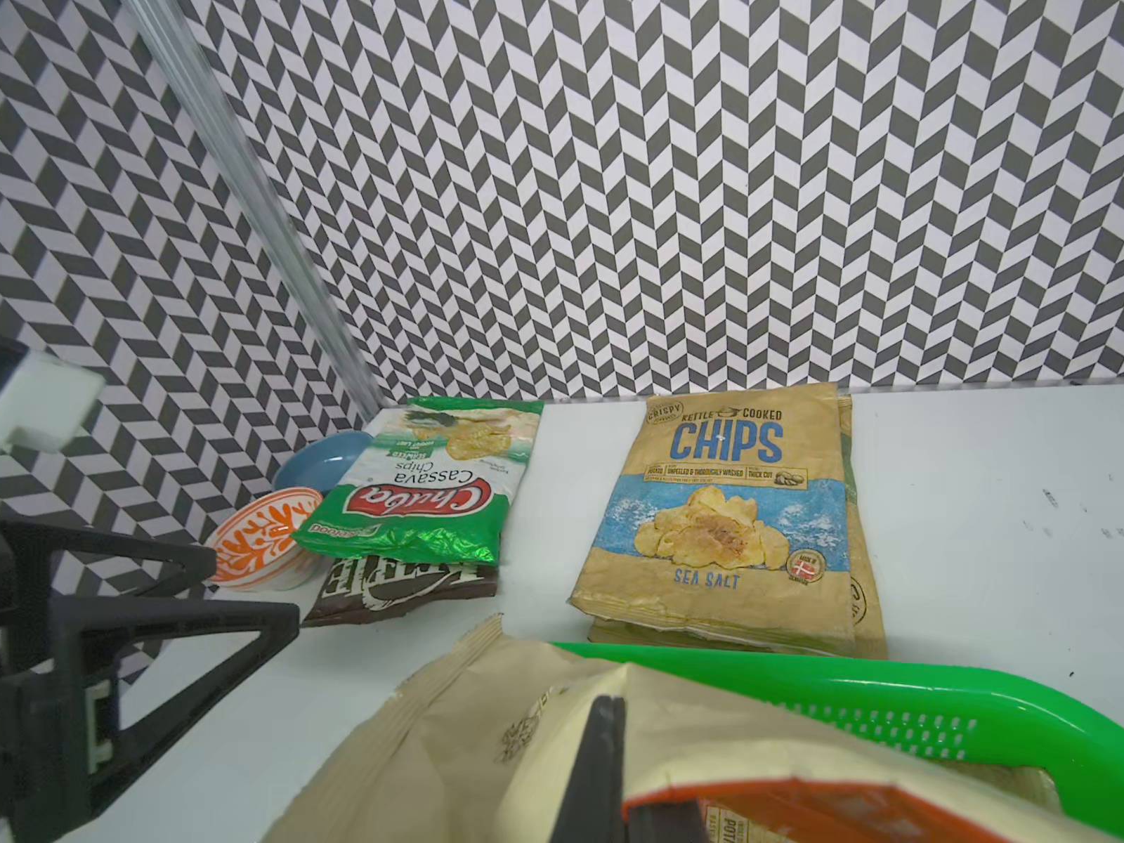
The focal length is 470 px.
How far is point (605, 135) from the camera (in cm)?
47.1
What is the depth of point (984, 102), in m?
0.396
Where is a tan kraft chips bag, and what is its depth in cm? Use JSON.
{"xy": [721, 546], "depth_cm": 40.6}
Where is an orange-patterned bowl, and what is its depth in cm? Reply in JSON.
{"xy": [262, 560], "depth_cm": 47.0}
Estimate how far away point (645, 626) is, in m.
0.370
